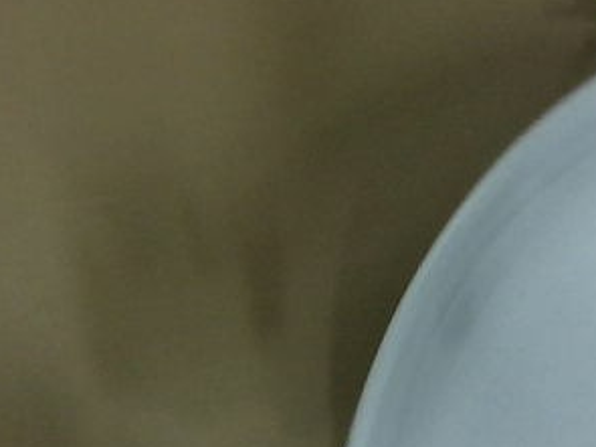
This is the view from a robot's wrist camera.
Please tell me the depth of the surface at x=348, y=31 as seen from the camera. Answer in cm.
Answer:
20.2 cm
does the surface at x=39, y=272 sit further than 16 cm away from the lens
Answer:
yes
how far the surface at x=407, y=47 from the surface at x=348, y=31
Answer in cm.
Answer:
1.4 cm
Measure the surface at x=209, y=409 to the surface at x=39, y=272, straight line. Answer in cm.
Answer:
4.7 cm
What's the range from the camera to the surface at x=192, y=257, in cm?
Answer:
20.2 cm
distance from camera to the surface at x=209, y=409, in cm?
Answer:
20.6 cm
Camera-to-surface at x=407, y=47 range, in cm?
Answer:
20.5 cm
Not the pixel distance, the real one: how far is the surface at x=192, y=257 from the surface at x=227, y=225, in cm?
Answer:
1.0 cm
